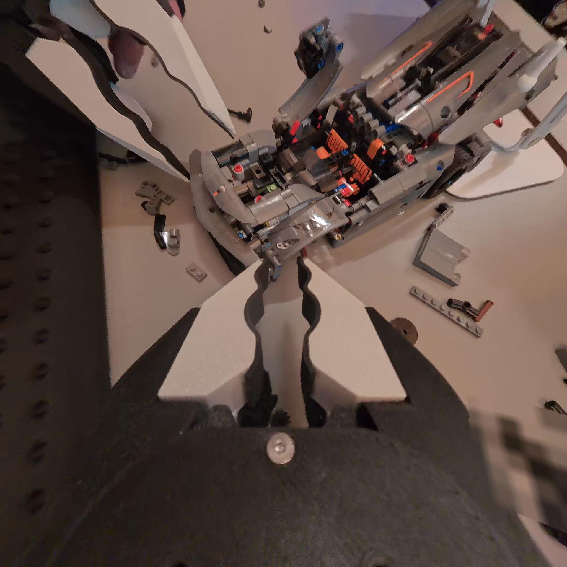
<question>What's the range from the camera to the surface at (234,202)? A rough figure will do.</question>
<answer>0.16 metres</answer>
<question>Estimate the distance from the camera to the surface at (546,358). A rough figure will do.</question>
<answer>0.20 metres</answer>
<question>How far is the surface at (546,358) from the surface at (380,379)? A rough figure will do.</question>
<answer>0.23 metres</answer>
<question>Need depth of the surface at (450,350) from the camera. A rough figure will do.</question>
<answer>0.19 metres</answer>
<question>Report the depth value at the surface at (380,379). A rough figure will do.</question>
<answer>0.07 metres</answer>
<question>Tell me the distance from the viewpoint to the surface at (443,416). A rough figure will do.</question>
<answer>0.06 metres</answer>
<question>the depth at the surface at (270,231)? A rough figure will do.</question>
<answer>0.17 metres</answer>
